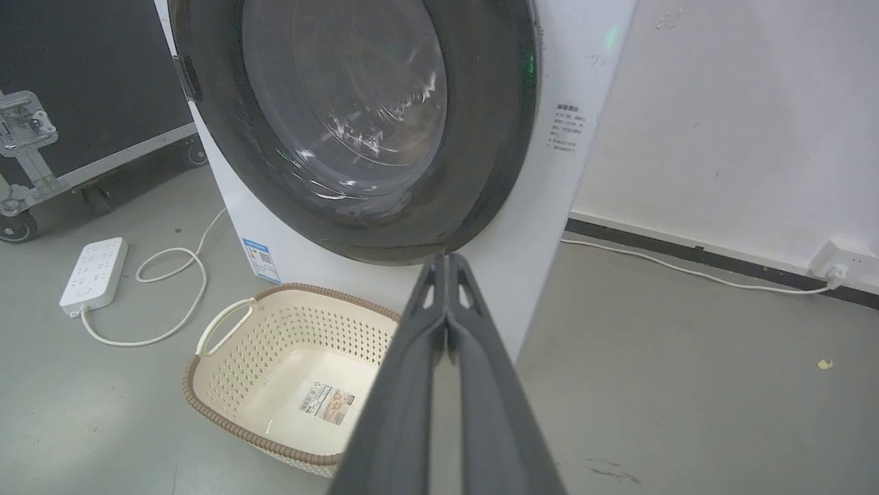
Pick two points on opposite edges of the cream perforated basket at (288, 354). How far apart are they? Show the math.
Actual size ≈ 25.5 cm
Opposite edges: (251, 444), (317, 287)
Apparent size = √((317 − 251)² + (444 − 287)²) = 170 px
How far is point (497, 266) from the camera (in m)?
0.480
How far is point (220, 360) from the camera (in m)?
0.519
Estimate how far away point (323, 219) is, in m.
0.506
